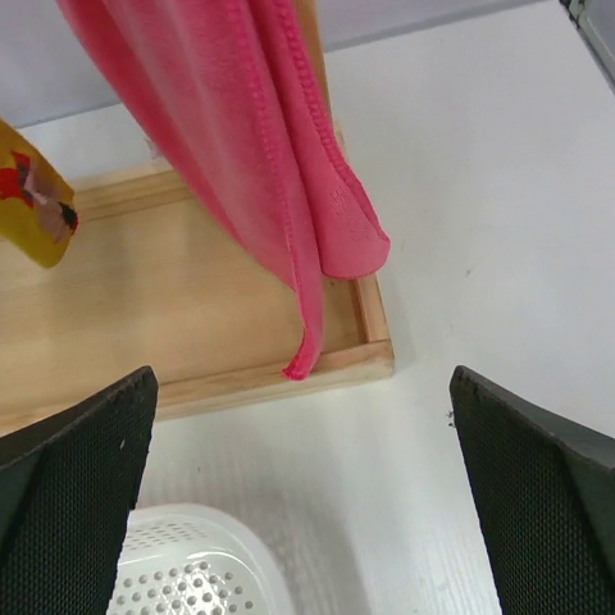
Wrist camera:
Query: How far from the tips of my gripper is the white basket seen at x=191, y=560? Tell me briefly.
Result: Roughly 11.6 inches.
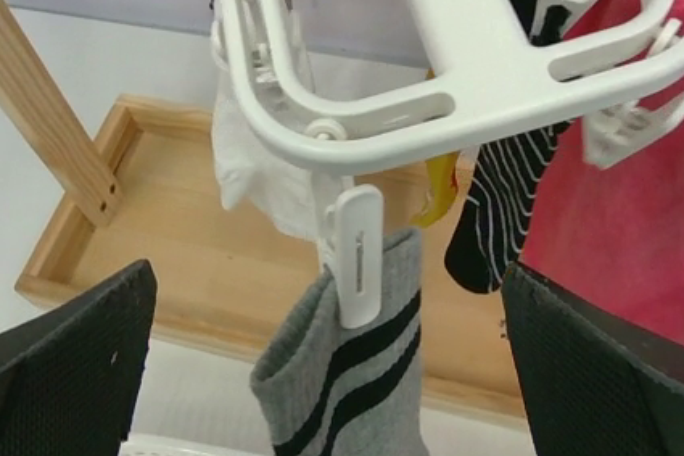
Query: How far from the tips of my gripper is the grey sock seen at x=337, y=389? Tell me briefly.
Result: Roughly 2.5 inches.
